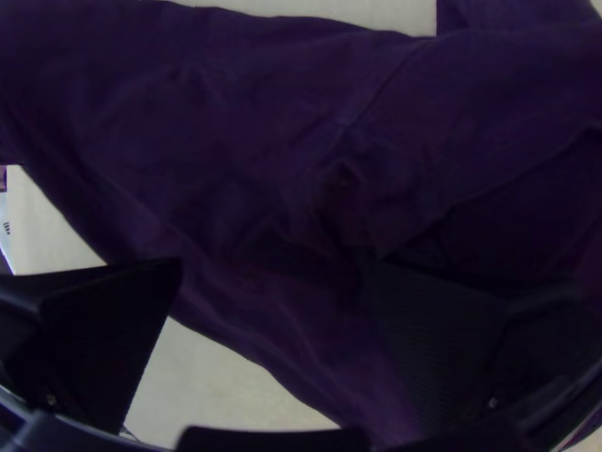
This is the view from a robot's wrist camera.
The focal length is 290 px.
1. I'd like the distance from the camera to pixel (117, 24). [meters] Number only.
0.144
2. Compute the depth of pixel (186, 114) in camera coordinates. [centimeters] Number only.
13.5
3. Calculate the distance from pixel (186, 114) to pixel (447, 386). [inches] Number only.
6.3
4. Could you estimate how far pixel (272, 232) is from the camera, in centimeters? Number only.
12.8
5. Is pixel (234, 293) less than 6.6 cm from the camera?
no
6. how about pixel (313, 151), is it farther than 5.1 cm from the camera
yes
